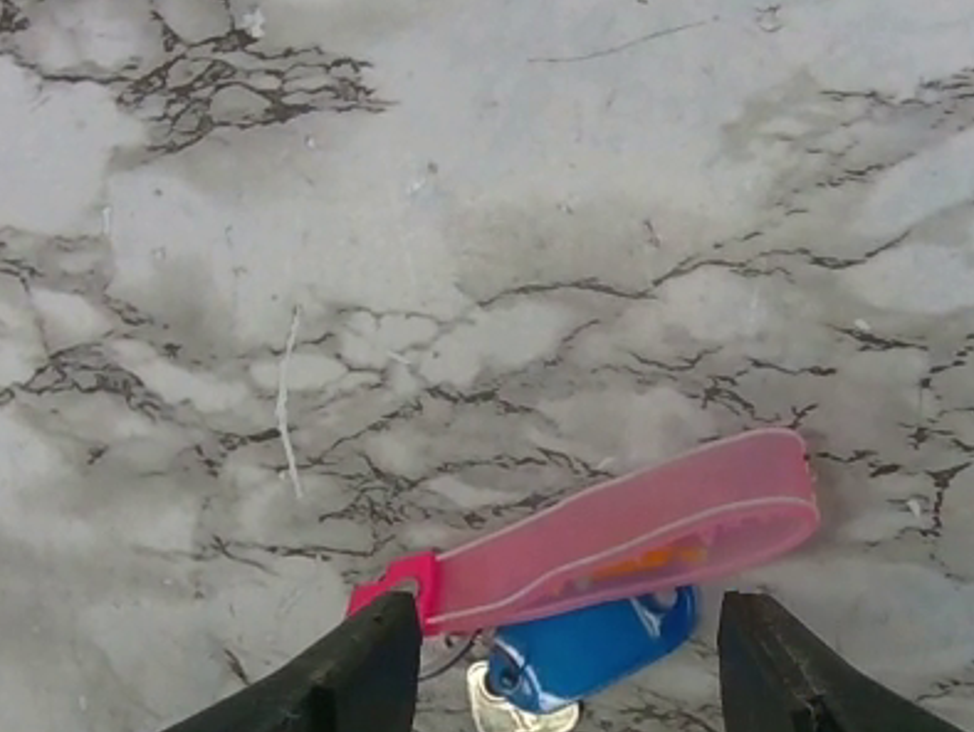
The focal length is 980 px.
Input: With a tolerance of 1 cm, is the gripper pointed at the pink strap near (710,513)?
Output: No
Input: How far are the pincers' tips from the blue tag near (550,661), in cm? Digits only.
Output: 5.6
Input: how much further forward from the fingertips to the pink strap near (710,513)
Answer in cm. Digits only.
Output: 2.5
